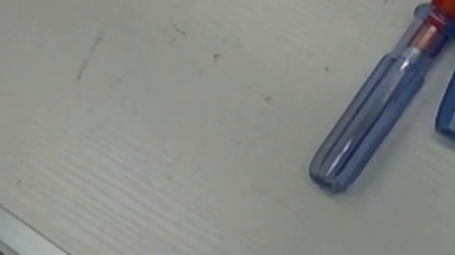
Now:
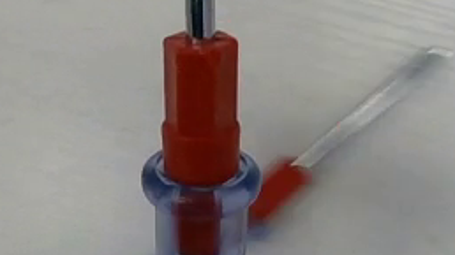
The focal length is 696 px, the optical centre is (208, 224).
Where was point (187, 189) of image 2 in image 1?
moved
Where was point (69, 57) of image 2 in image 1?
out of view
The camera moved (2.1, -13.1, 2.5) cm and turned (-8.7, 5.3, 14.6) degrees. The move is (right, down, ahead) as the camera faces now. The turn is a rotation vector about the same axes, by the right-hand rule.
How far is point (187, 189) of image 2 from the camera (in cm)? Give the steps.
In image 1: it moved, so can't triangulate
Depth by eye ≈ 11.9 cm
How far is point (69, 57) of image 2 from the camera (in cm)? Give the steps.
In image 1: out of view, so can't triangulate
Depth by eye ≈ 24.7 cm
